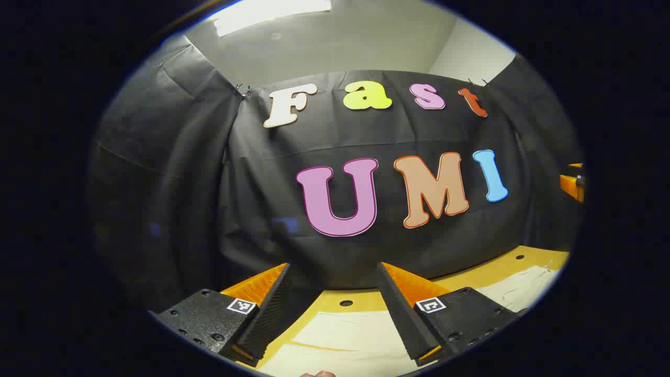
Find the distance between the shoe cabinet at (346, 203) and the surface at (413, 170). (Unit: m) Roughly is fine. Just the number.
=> not in this picture
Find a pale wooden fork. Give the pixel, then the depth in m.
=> not in frame
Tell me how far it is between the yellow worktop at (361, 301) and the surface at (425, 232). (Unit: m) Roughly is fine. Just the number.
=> 0.41
